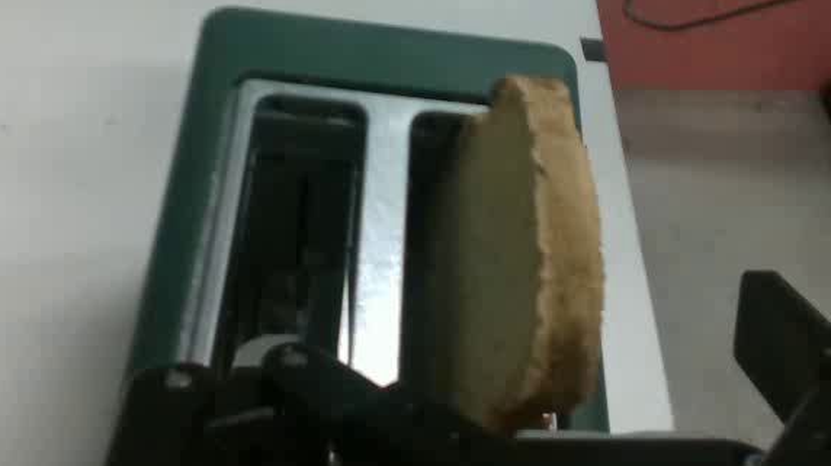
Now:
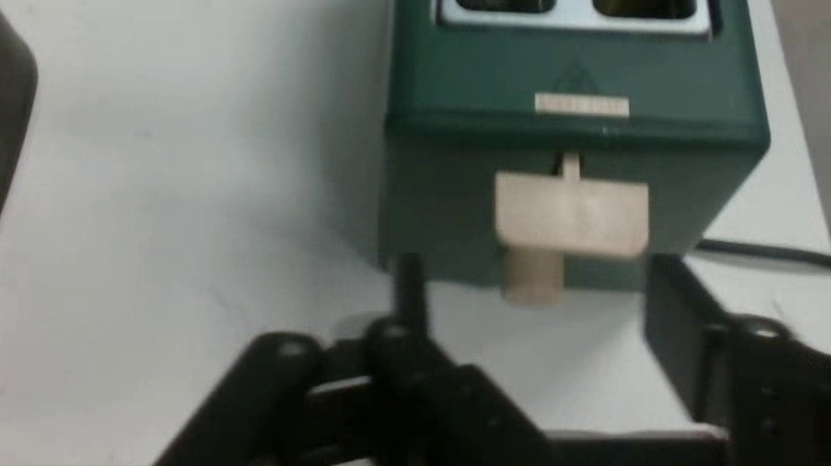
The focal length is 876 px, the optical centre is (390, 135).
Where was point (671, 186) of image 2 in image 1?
out of view
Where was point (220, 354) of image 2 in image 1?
out of view
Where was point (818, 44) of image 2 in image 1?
[709, 250]
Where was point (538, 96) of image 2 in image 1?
out of view
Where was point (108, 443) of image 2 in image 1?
out of view
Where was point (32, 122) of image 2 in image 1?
out of view
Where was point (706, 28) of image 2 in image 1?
out of view
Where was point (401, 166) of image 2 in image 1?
out of view
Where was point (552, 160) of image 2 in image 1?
out of view
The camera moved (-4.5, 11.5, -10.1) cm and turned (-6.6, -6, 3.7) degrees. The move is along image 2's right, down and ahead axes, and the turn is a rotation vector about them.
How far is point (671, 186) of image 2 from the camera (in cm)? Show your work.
In image 1: out of view, so can't triangulate
Depth ≈ 31.3 cm
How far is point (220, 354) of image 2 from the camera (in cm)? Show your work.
In image 1: out of view, so can't triangulate
Depth ≈ 40.9 cm
